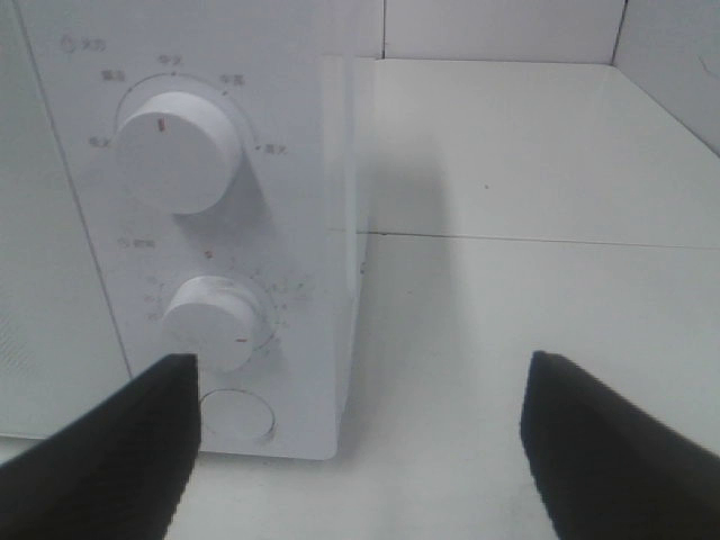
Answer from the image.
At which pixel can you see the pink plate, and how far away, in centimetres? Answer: pink plate not found
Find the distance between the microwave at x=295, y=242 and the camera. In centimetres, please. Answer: 21 cm
